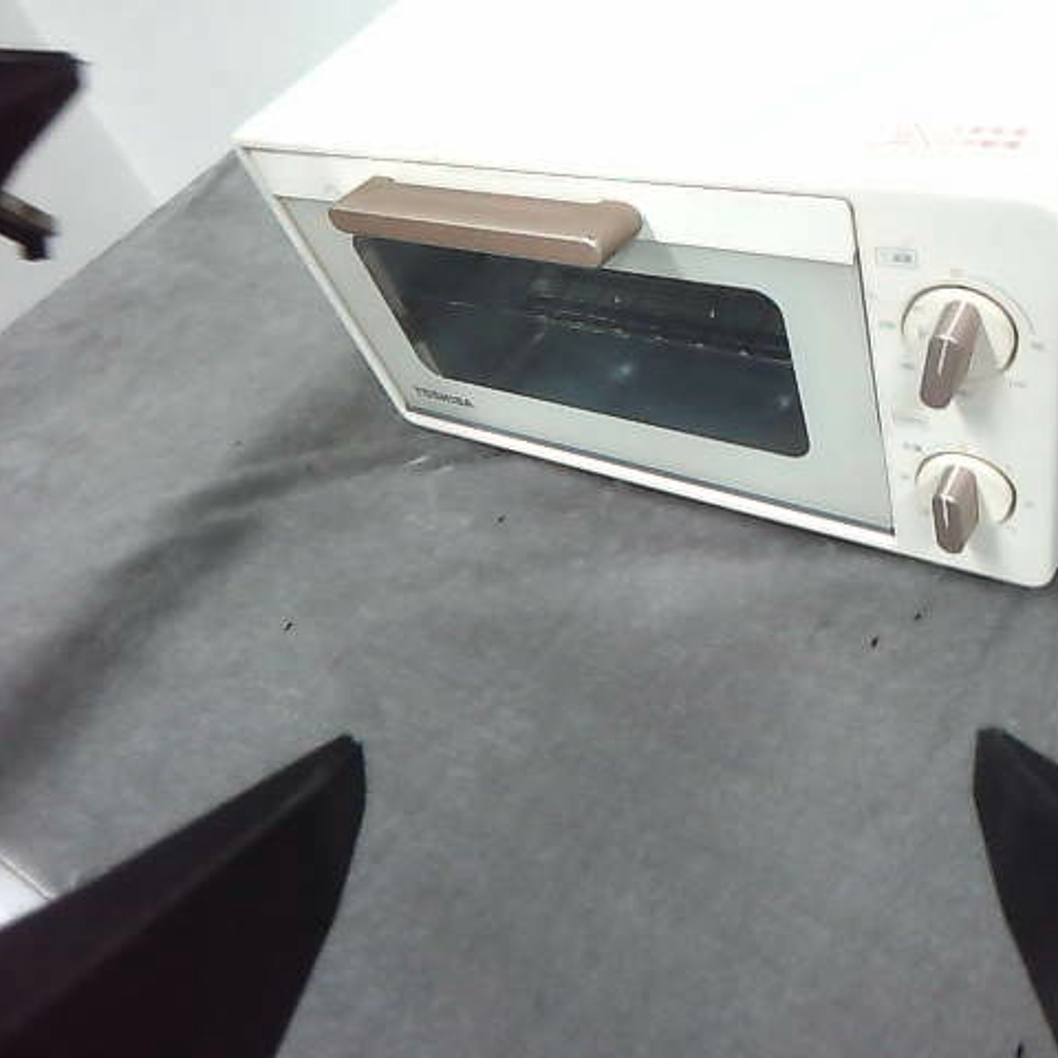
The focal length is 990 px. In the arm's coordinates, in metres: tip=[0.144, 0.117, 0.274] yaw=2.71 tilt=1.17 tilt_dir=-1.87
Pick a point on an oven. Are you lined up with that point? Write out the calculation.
Oven: at (1045, 199)
Where the gripper would land if it went straight down: below the picture
Offset right in the picture ≈ 0.091 m
Offset up in the picture ≈ 0.190 m
Picture right, in the arm's axes = (cos(yaw), sin(yaw)) = (cos(2.71), sin(2.71)) = (-0.908, 0.418)
Picture up, in the arm's axes = (-sin(yaw), cos(yaw)) = (-0.418, -0.908)
Move = offset right · picture right + offset up · picture up = 0.091 · (-0.908, 0.418) + 0.190 · (-0.418, -0.908) = (-0.162, -0.134) m
New position = tip + move = (0.144, 0.117) + (-0.162, -0.134) = (-0.018, -0.017) m
Distance to move = √((-0.162)² + (-0.134)²) = 0.210 m
Lined up (within 0.02 m)? 0.210 ≥ 0.02, so no
